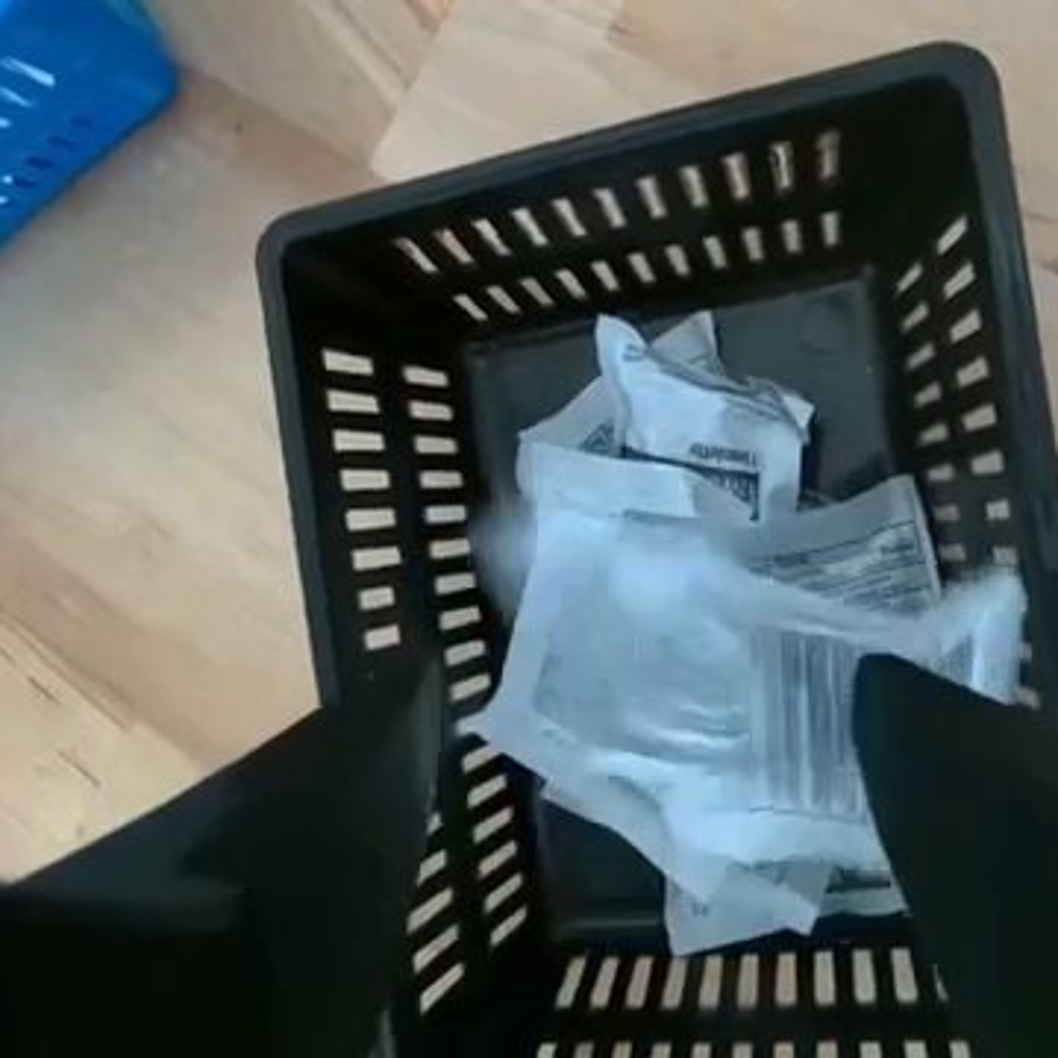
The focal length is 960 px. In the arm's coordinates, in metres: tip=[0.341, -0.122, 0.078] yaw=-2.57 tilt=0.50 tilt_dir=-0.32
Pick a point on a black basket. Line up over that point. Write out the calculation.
Black basket: at (800, 207)
Spot straight below the gripper: (726, 664)
Error right in the picture ~ 0.012 m
Error up in the picture ~ 0.076 m
Picture right, in the arm's axes = (cos(yaw), sin(yaw)) = (cos(-2.57), sin(-2.57)) = (-0.841, -0.541)
Picture up, in the arm's axes = (-sin(yaw), cos(yaw)) = (0.541, -0.841)
Move = error right * picture right + error up * picture up = 0.012 * (-0.841, -0.541) + 0.076 * (0.541, -0.841) = (0.031, -0.070) m
Target = tip + move = (0.341, -0.122) + (0.031, -0.070) = (0.372, -0.192) m
Length of the move = sqrt(0.031**2 + (-0.070)**2) = 0.077 m
Lined up before the move (within 0.02 m)? 0.077 >= 0.02, so no
